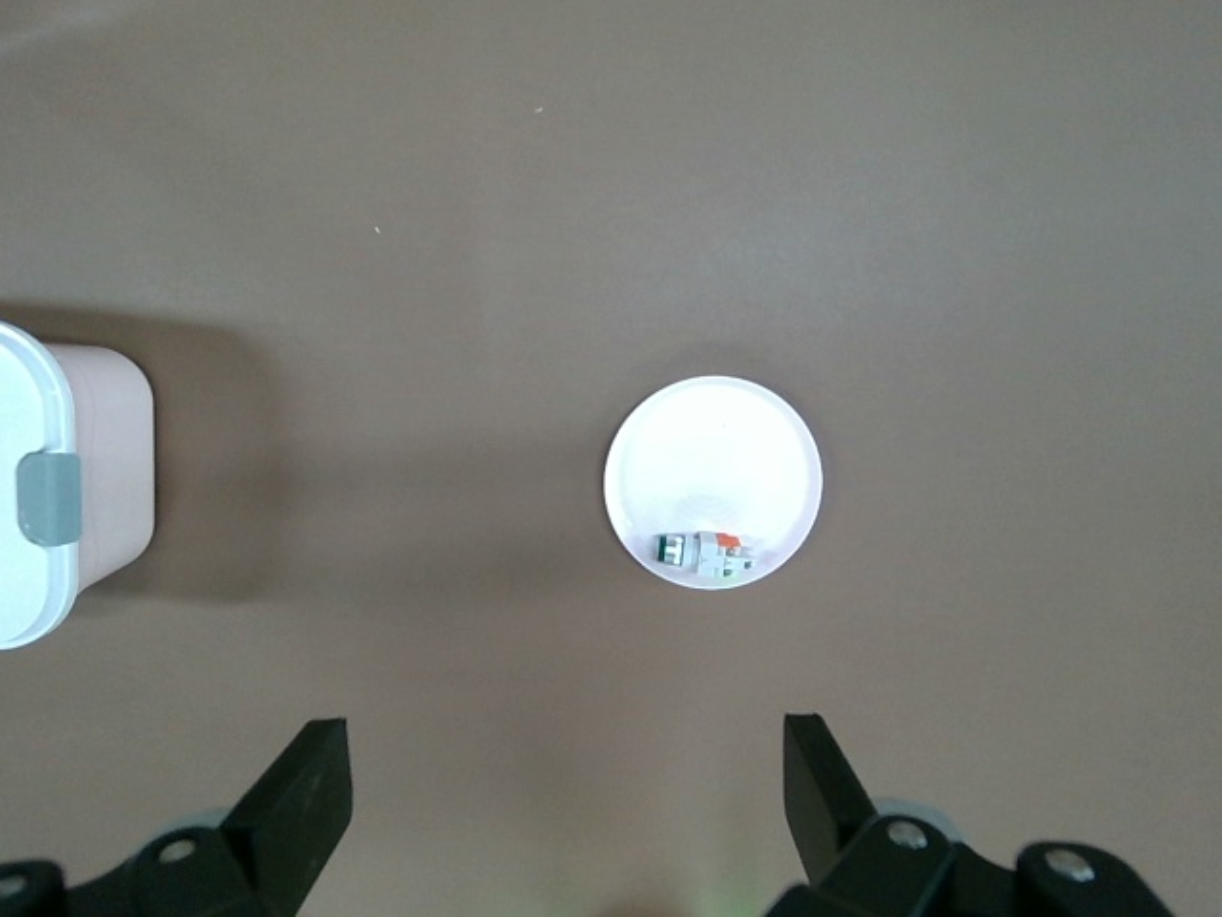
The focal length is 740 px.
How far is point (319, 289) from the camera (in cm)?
63.0
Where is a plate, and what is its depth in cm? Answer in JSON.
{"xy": [715, 453], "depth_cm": 63.5}
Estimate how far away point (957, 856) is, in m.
0.102
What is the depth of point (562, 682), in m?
0.680
